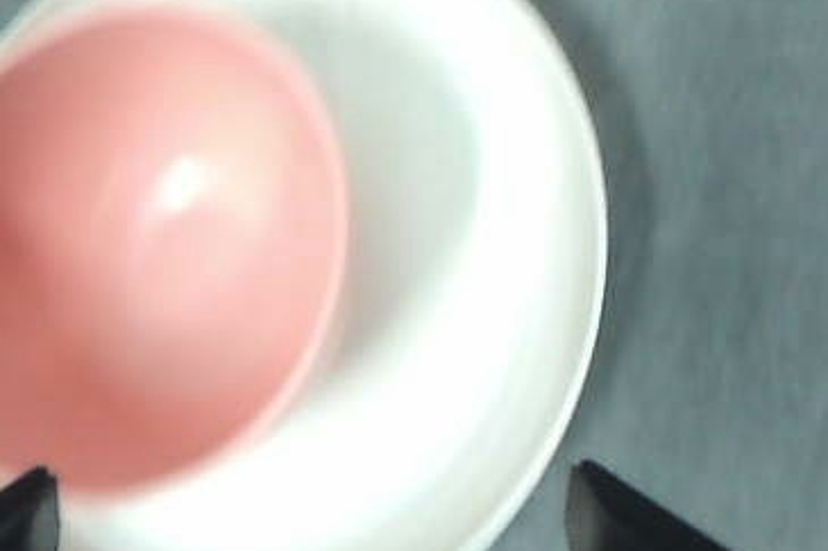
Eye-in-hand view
approach-axis distance from fingertips to the bowl at pixel [125, 250] - 18.0 cm
the bowl at pixel [125, 250] L-R distance from jaws - 5.5 cm left
